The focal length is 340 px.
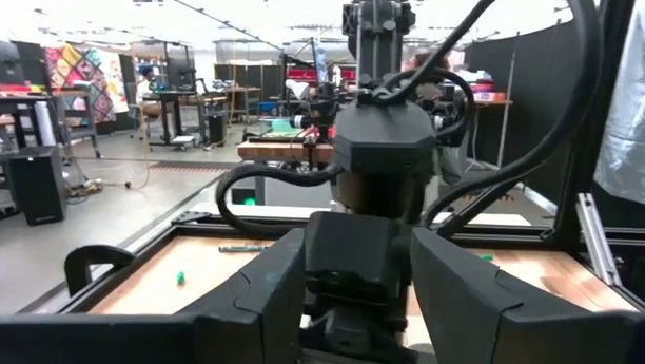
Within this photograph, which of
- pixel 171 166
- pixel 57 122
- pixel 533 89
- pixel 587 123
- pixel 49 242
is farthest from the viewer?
pixel 171 166

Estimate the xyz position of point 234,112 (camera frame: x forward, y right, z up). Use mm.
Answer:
(5695, -1453, 1150)

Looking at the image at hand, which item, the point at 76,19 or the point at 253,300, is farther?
the point at 76,19

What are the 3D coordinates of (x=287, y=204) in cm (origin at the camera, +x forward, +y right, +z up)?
(157.6, -16.1, -10.2)

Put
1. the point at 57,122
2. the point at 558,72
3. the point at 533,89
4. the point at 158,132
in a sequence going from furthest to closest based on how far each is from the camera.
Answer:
the point at 158,132 > the point at 57,122 > the point at 533,89 > the point at 558,72

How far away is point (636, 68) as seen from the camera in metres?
2.064

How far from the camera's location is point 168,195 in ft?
11.609

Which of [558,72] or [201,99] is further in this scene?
[201,99]

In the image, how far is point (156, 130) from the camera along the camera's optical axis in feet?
18.812

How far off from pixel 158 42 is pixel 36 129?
2.316 m

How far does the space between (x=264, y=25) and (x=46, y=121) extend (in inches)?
118.59

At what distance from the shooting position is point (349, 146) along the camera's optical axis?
200mm

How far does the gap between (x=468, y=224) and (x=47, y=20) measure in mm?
6156

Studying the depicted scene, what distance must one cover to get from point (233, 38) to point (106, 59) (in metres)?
1.884

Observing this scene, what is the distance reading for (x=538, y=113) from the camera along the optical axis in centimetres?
305.7

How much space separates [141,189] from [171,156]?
138.1 centimetres

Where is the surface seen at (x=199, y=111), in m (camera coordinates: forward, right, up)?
(5.407, -1.926, 1.108)

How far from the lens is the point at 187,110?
18.760ft

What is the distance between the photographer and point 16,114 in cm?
341.1

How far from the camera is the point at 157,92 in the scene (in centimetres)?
518.4

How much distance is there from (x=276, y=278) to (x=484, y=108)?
4.062 meters

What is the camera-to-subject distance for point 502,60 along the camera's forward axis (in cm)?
369.0

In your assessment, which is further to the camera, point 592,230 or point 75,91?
point 75,91
